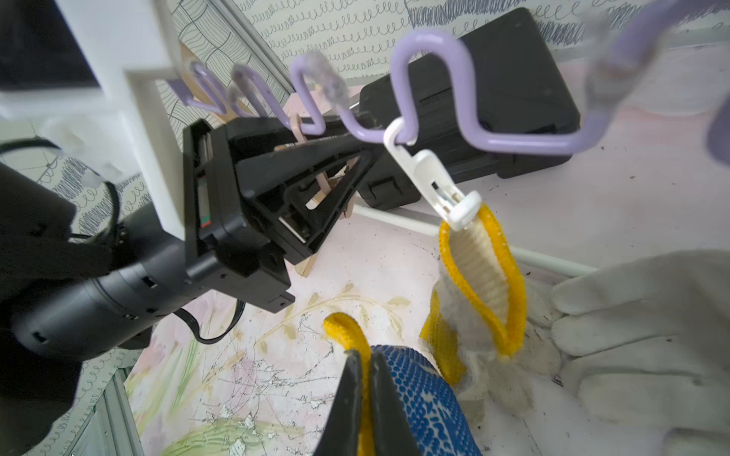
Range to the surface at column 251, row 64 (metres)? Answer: 0.619 m
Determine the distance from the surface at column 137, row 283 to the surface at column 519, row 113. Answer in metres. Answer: 0.318 m
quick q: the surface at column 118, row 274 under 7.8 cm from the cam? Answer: no
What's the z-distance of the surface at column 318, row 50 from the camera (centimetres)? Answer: 54.7 cm
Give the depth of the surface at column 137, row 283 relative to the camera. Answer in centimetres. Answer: 13.0 cm
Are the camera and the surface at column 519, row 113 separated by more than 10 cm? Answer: yes
